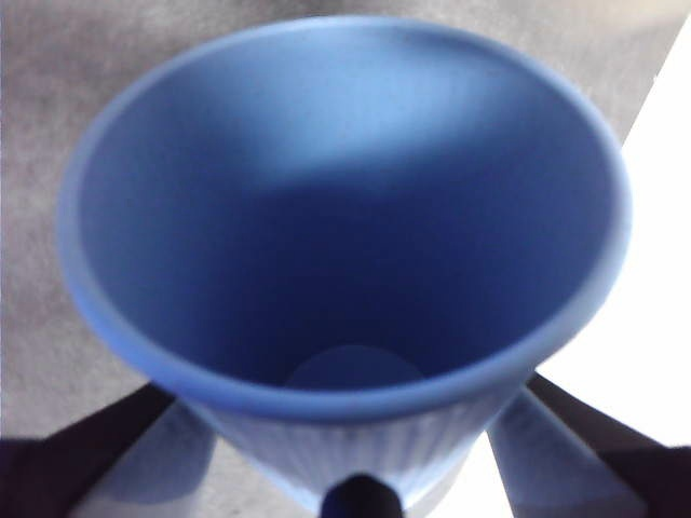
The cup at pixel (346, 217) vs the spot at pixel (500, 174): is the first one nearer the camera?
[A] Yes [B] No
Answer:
B
